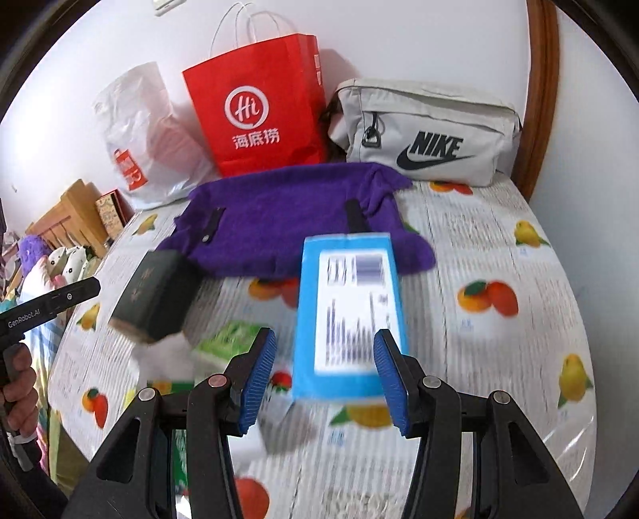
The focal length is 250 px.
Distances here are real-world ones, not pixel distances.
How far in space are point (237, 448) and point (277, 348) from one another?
11.3cm

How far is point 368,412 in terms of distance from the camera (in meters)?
0.191

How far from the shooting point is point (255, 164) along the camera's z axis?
1.445 feet

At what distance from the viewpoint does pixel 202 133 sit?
45.3 centimetres

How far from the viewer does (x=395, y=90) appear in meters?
0.305

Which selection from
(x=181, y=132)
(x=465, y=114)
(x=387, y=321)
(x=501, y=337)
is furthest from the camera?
(x=181, y=132)

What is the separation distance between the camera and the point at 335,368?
167 mm

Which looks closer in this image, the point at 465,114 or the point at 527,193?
the point at 465,114

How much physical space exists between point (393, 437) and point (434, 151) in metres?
0.404

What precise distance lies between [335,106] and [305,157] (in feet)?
0.408

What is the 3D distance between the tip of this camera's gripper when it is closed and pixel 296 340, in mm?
64

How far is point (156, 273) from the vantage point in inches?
9.73

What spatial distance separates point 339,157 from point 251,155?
0.180 metres

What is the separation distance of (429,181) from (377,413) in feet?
1.280

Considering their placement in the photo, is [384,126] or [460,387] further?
[384,126]

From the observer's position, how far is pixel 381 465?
157 millimetres

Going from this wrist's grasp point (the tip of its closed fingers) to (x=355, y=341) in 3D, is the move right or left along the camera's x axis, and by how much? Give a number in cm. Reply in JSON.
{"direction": "right", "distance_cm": 2.2}

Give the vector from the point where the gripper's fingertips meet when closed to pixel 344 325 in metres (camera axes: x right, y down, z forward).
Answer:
(0.014, 0.006, 0.058)

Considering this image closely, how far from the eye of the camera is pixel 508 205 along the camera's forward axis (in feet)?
1.134

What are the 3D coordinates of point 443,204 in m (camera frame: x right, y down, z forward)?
(0.192, -0.109, 0.356)

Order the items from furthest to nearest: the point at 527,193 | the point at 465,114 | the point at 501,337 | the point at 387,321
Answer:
1. the point at 527,193
2. the point at 465,114
3. the point at 501,337
4. the point at 387,321

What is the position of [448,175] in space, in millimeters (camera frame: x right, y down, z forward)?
(218, -170, 372)

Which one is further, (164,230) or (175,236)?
(164,230)

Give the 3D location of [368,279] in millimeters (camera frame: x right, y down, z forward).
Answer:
(38, 7, 210)

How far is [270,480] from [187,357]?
14.4cm

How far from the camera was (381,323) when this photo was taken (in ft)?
0.606

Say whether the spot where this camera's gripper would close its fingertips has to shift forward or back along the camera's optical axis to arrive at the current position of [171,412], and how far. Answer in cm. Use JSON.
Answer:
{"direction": "back", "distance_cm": 7.0}
